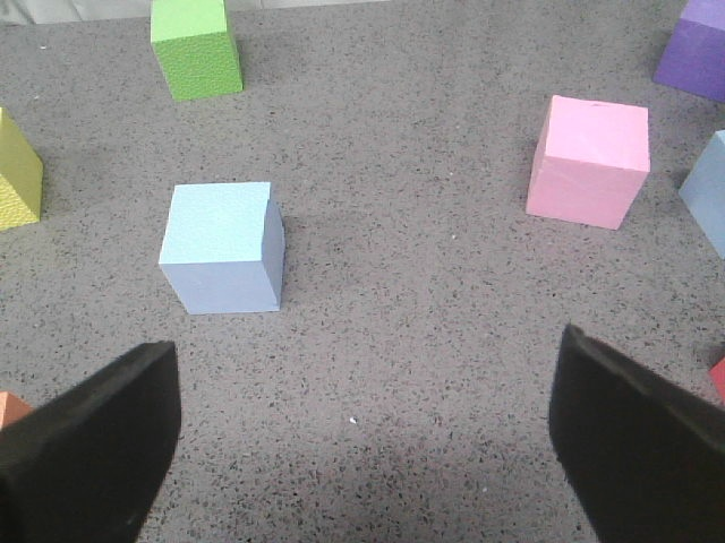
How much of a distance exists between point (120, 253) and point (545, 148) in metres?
0.30

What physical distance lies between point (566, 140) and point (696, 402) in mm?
309

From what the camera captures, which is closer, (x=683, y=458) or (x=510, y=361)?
(x=683, y=458)

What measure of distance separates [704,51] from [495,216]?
217mm

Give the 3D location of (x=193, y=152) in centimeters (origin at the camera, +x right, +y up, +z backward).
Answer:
(-14.0, 7.8, -45.8)

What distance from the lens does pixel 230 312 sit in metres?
0.37

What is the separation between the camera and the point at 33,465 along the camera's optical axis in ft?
0.21

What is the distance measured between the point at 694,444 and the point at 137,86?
0.54 metres

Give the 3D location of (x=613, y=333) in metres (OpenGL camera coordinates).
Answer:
(0.153, -0.053, -0.343)

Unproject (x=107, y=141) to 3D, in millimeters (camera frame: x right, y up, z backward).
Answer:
(-215, 88, -469)

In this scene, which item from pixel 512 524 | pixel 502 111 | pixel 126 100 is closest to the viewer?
pixel 512 524

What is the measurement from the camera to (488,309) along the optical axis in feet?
1.17

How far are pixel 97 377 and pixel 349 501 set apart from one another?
0.800 ft

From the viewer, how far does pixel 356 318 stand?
35.9 cm

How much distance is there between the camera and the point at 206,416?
12.83 inches

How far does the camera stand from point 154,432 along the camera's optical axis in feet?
0.30

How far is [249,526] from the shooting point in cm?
29.1

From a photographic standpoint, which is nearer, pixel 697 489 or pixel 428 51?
pixel 697 489

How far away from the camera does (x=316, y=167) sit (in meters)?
0.44

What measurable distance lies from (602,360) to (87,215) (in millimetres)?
417

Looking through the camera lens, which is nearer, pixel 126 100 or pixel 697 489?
pixel 697 489

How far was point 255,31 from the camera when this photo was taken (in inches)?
21.80

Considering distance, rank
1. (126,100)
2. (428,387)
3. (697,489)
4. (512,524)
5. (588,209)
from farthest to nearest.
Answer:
1. (126,100)
2. (588,209)
3. (428,387)
4. (512,524)
5. (697,489)
